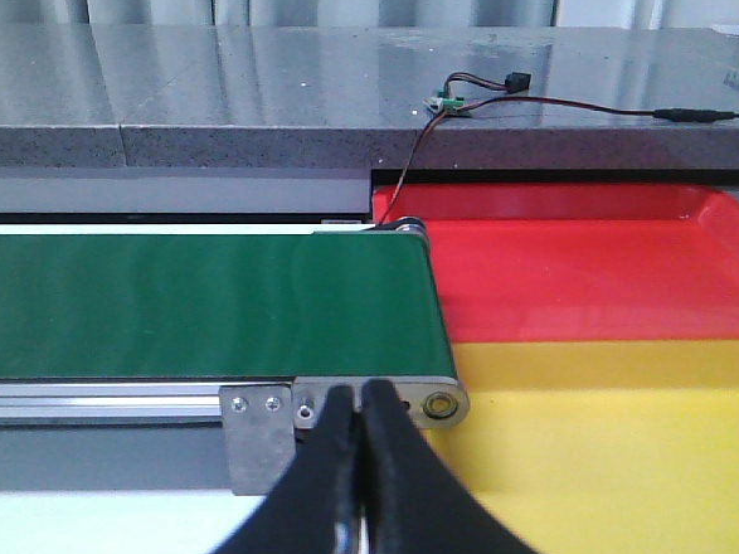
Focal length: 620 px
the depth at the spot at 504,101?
61.4 cm.
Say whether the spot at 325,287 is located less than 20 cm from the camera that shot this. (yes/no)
No.
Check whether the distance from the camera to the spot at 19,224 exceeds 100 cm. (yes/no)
No.
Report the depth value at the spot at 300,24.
114.2 cm.
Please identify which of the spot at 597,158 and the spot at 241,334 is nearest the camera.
The spot at 241,334.
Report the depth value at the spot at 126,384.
28.2 cm.
